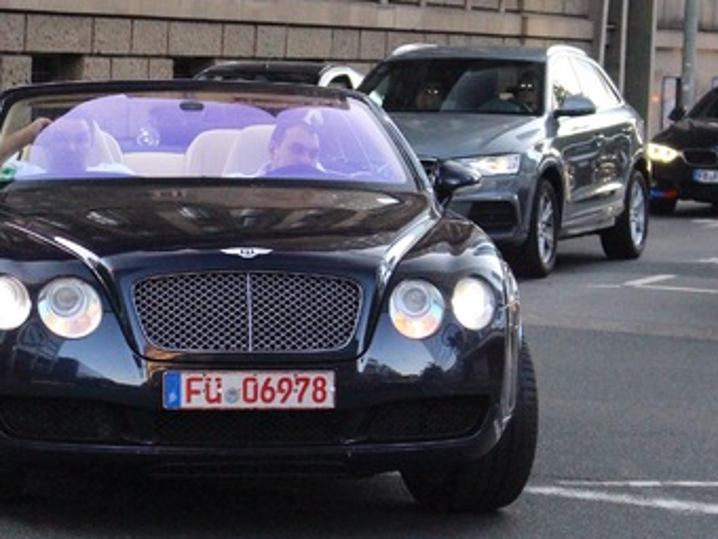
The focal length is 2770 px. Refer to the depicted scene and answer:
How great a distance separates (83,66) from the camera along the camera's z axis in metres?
29.9

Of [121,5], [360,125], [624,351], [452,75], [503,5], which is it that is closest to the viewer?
[360,125]

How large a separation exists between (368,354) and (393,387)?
119mm

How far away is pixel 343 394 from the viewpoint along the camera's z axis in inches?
306

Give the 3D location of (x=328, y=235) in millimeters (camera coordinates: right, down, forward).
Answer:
(-91, -100, 8182)

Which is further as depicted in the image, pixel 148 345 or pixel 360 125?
pixel 360 125

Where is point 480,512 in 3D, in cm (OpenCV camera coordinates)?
(37, 75, 851)

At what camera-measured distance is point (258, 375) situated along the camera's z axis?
25.3ft

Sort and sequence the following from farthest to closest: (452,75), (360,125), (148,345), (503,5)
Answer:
(503,5) → (452,75) → (360,125) → (148,345)

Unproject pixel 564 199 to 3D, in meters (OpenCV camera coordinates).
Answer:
(1.43, -0.48, 19.26)

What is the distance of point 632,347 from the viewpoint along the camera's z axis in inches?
558

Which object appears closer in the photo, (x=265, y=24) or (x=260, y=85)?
(x=260, y=85)

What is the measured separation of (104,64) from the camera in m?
30.4

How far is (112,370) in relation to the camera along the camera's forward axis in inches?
303

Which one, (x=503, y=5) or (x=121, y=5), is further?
(x=503, y=5)

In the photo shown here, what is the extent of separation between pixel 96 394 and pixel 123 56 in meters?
23.3

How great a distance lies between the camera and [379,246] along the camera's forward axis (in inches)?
321

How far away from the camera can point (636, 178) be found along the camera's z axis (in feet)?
70.6

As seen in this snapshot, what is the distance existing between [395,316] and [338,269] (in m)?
0.21

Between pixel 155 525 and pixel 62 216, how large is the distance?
38.9 inches

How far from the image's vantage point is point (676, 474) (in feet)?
31.3

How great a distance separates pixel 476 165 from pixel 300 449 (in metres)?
10.6

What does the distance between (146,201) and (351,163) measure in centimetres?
102
